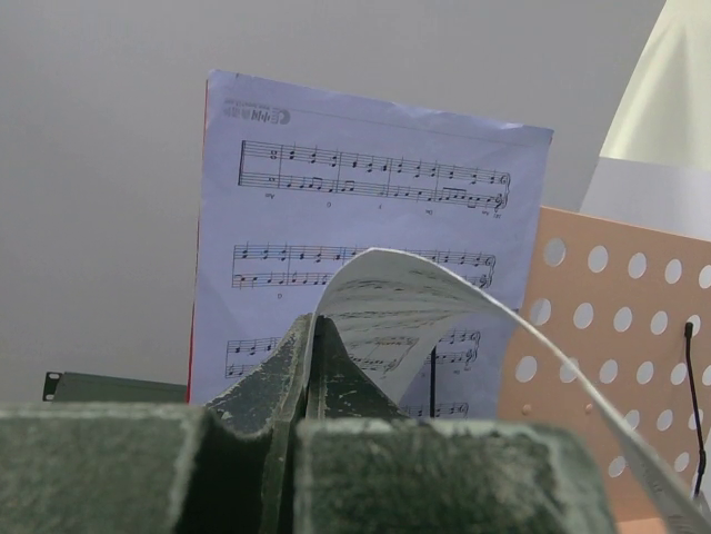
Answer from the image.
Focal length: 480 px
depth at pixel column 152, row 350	69.0cm.
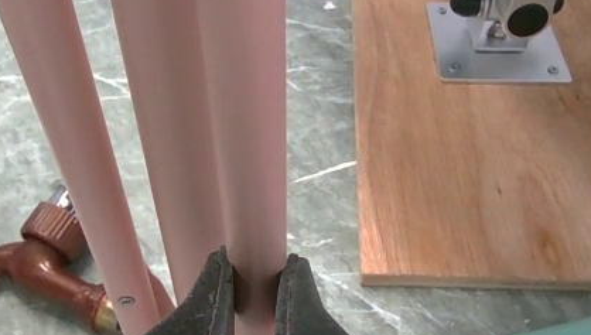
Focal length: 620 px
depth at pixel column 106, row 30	53.6cm.
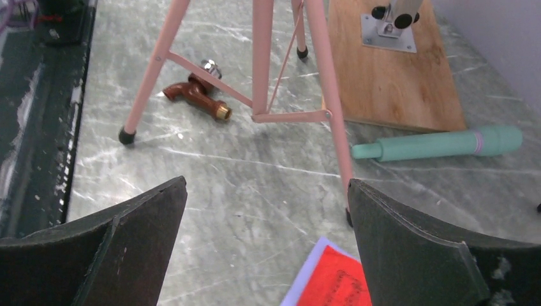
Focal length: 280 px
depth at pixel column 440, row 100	44.2cm.
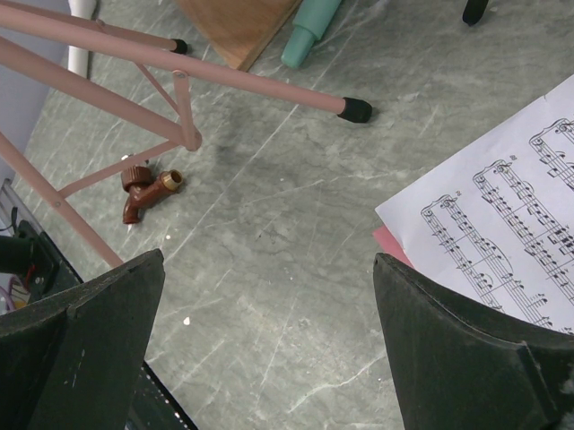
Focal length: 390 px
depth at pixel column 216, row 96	46.8cm.
